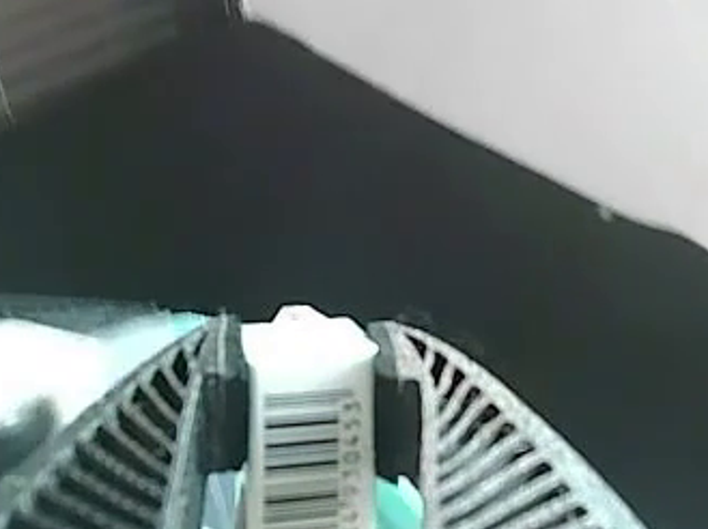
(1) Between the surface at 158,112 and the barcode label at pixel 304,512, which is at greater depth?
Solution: the surface at 158,112
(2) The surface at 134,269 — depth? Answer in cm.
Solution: 57.8 centimeters
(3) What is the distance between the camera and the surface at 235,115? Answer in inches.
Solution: 27.1 inches
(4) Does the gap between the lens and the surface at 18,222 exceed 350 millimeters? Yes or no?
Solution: yes
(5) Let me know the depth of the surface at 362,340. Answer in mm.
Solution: 130 millimeters
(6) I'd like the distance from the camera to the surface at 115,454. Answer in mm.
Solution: 105 millimeters
